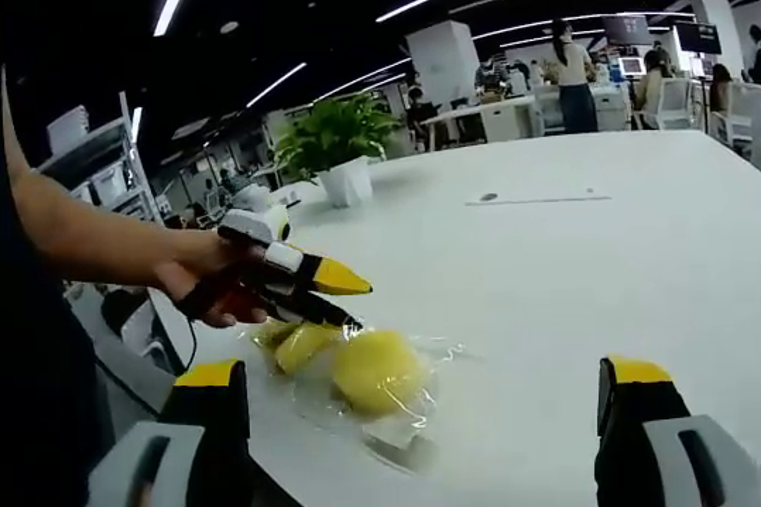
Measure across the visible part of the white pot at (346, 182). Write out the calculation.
Actual size ≈ 13.7 cm
Edge pixels: (327, 193), (369, 175)
Apparent size = sqrt((369 - 327)^2 + (193 - 175)^2) = 46 px
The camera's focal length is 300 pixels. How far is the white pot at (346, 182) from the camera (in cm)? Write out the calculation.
Distance = focal length * actual size / apparent size = 300 * 13.7 / 46 = 89.3 cm
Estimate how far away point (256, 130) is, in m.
5.45
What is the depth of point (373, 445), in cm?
20.2
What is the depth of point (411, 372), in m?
0.23
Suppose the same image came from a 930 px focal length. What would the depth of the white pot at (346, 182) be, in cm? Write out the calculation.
Distance = focal length * actual size / apparent size = 930 * 13.7 / 46 = 277.0 cm
